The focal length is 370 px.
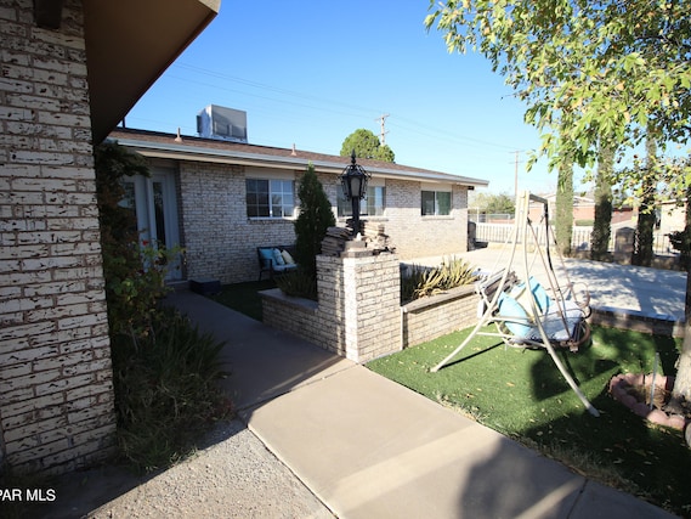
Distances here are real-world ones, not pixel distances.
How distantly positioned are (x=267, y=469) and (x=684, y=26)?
531cm

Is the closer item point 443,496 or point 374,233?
point 443,496

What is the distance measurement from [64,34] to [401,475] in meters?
3.54

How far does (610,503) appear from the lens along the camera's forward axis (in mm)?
2114

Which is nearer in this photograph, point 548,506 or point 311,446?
point 548,506

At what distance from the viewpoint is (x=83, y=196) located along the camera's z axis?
2.45 m

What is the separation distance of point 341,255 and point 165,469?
257 cm

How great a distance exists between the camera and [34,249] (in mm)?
2310

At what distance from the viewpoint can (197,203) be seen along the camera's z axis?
29.0 ft

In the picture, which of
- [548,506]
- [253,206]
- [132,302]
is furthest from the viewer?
[253,206]

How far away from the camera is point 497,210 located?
43445mm

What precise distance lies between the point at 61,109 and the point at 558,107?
11.1 ft

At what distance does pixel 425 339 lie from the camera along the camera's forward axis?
513 centimetres

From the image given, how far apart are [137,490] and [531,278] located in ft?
18.7

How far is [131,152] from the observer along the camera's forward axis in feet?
14.5

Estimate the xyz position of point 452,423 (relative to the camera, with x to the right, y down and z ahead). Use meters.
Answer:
(0.88, 1.35, 3.00)

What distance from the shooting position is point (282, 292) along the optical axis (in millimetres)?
5714

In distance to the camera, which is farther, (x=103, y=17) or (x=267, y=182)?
(x=267, y=182)

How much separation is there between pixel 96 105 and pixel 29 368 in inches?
130

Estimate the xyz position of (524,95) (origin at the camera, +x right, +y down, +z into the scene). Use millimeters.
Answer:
(1969, -1805, 3981)

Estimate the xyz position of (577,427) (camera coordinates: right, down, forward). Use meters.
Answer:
(1.93, 1.39, 2.98)

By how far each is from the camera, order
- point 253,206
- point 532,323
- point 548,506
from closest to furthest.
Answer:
point 548,506
point 532,323
point 253,206

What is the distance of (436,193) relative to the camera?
1507cm
